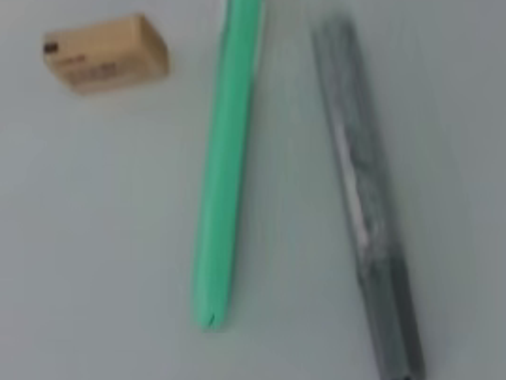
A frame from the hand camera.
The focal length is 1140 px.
Q1. I need the length of the eraser. (Unit: centimeters) No need to be exact.
A1. I'd guess 4 centimeters.

Q2. What's the depth to the eraser? (Unit: centimeters) No need to be exact.
A2. Close to 34 centimeters.

